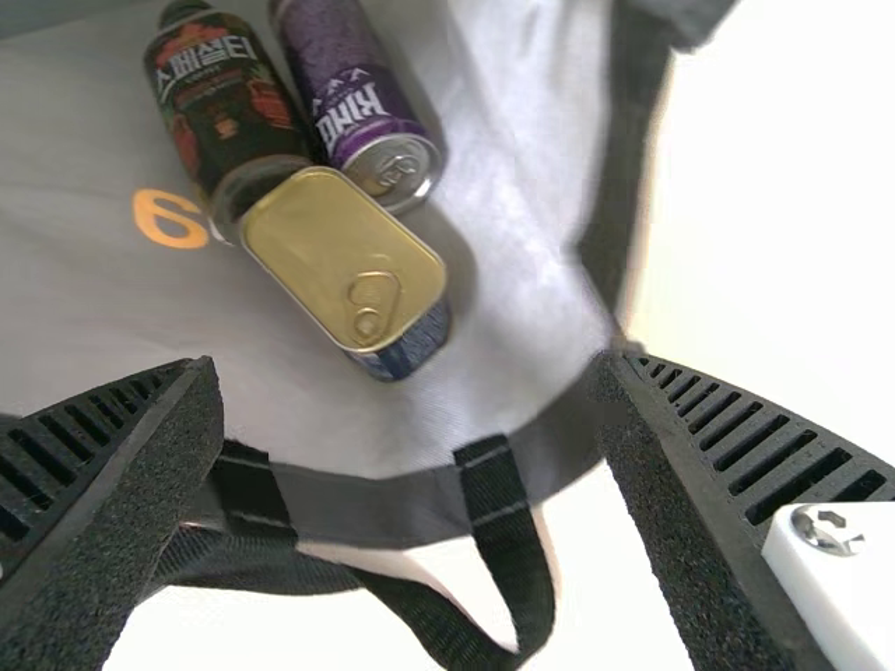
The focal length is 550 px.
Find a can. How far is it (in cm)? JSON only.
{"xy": [368, 280], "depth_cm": 23.2}
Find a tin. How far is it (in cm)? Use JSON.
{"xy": [234, 125], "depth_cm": 26.3}
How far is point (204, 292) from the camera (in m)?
0.26
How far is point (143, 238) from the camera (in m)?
0.27
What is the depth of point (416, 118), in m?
0.27
